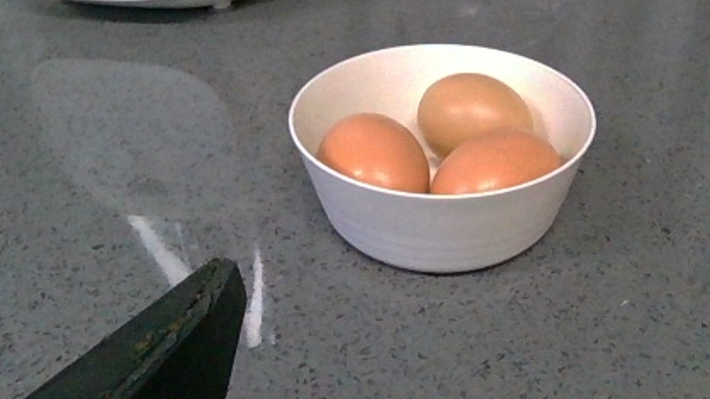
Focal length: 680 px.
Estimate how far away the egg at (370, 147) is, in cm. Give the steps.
Real size: about 4.2 cm
Endpoints: (327, 133), (429, 167)
Size in the image = sqrt((429 - 327)^2 + (167 - 133)^2) = 108 px
Distance from the camera = focal length * real size / size in the image = 680 * 4.2 / 108 = 26.4 cm
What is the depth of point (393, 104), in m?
0.31
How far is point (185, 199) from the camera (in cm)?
29.1
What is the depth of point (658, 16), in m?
0.50
